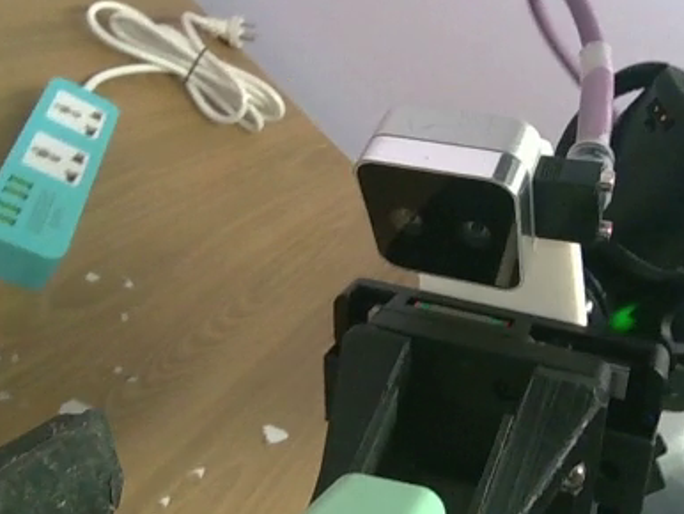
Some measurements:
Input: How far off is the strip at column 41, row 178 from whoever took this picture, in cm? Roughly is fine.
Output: 43 cm
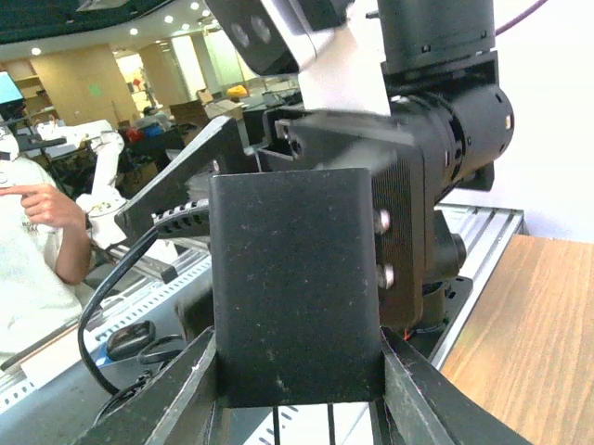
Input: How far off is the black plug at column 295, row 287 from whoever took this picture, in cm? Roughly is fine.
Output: 8 cm
